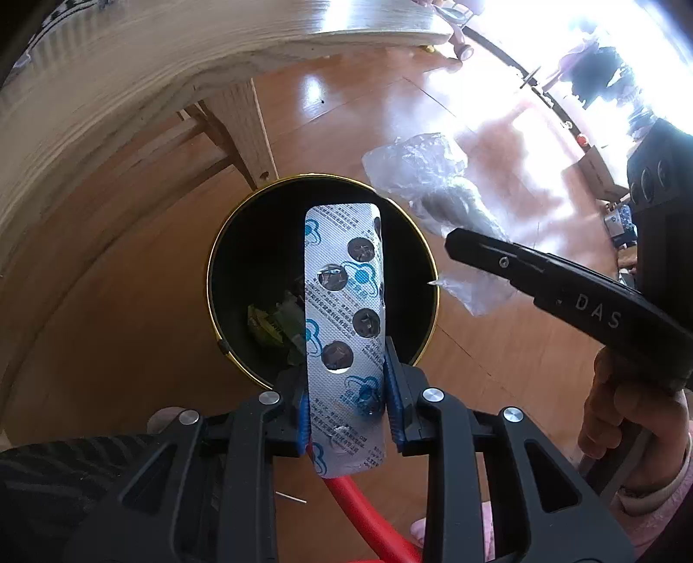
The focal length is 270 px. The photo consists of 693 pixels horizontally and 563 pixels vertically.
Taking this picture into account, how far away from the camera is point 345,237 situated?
4.18 inches

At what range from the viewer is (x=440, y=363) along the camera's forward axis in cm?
59.4

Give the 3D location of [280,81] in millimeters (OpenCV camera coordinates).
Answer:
(-232, -684, 703)

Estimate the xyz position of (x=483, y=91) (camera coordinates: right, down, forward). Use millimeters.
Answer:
(857, -1203, 1206)

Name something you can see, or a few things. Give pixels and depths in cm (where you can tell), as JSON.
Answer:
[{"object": "red tube", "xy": [369, 516]}, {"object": "bag", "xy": [424, 173], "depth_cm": 16.1}, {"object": "silver pill blister pack", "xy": [345, 312], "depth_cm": 10.3}, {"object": "leg", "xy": [242, 125], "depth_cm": 21.6}]

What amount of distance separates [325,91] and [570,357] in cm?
137.0

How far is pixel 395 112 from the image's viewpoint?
816mm

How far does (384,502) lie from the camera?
0.468m

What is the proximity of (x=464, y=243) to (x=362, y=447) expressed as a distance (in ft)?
0.400

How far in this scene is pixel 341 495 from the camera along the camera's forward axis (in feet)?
1.006

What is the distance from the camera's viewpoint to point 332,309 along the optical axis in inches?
4.03

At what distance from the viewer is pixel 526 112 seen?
1.414 meters

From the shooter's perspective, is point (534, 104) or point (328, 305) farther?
point (534, 104)

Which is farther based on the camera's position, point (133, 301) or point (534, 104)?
point (534, 104)

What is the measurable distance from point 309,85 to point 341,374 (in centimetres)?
96.6

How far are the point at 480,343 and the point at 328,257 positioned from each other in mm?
675

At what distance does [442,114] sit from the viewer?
91.8 cm
